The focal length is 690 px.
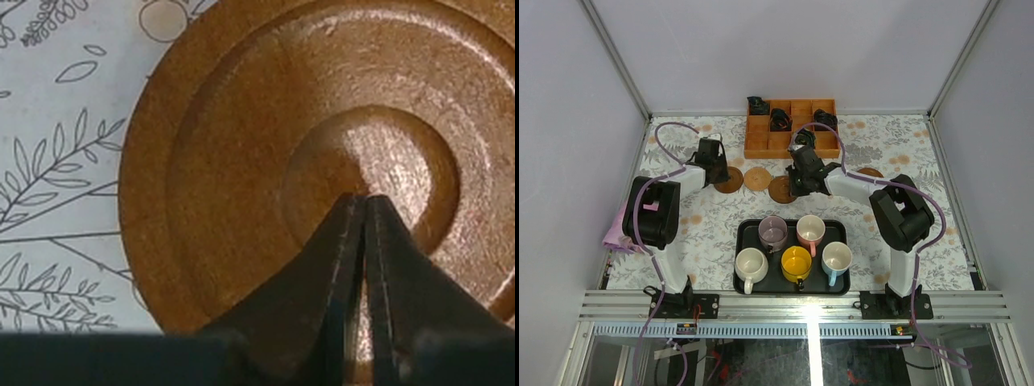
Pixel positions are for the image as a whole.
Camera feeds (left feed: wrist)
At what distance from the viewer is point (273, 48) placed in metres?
0.14

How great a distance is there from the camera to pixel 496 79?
0.14 m

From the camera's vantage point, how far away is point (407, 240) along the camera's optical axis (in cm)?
11.3

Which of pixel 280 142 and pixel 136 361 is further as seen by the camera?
pixel 280 142

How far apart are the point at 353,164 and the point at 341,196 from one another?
1.2 centimetres

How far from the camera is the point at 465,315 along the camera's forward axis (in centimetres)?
8.3

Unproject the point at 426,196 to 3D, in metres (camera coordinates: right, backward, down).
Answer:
(0.038, -0.154, 0.001)

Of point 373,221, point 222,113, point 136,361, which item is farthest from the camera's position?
point 222,113

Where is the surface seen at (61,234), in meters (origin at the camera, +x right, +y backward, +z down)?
(-0.043, -0.166, 0.009)

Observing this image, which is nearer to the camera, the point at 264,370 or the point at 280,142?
the point at 264,370

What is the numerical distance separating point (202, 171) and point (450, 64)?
5.8 cm

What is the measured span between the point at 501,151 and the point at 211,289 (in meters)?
0.07

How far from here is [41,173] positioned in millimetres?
162

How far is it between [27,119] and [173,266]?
4.5 cm

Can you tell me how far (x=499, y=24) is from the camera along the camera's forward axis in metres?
0.14

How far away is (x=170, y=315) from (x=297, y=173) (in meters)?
0.04

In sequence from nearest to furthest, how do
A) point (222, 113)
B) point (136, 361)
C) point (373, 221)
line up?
point (136, 361), point (373, 221), point (222, 113)

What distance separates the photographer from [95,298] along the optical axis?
0.17 metres

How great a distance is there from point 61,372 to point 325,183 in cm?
12.0

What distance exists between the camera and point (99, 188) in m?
0.16

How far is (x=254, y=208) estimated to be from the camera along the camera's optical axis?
15.4 cm

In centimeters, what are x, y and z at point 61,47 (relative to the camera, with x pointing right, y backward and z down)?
(-4.1, -15.5, -3.2)
